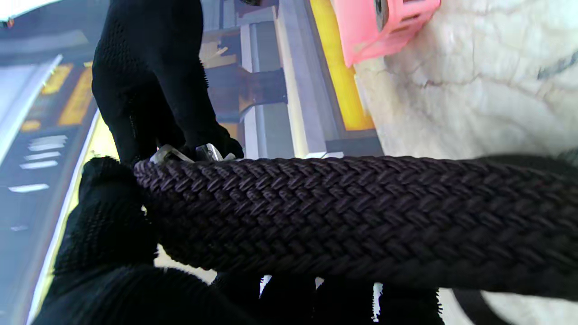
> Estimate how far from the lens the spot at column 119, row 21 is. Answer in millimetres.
It's 133 mm away.
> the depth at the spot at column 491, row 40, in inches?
Around 7.8 in.
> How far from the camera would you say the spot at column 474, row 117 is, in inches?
Close to 9.2 in.
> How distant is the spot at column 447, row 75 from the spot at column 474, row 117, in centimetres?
It comes to 5.9 cm.
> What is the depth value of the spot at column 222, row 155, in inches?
It's roughly 6.1 in from the lens.
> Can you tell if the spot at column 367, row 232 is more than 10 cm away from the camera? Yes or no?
No.
